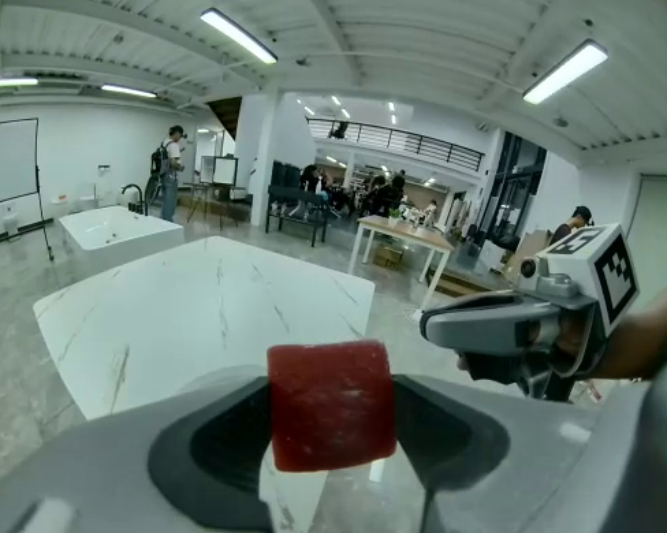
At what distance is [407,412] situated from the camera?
0.299 feet

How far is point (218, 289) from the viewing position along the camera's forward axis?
1.599 ft

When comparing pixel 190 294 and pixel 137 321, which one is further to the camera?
pixel 190 294

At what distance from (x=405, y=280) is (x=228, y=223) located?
3.419 meters

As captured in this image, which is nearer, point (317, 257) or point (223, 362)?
point (223, 362)

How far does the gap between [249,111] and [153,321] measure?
16.174 feet

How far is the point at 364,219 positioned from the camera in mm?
2228

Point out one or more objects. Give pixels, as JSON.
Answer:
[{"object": "hall", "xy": [171, 163]}]

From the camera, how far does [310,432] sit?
0.091 meters

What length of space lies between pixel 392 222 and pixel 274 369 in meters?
2.297

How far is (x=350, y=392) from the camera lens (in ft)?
0.325

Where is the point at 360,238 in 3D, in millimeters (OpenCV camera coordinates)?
(290, -306, 2231)

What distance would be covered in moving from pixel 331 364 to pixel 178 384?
288mm

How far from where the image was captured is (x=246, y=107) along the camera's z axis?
3581 millimetres

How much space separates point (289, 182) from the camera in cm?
454.2

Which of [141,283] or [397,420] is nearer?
[397,420]

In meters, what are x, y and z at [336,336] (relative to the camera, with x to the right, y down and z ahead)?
(0.008, 0.150, 0.423)

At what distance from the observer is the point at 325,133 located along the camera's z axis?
18.329 ft
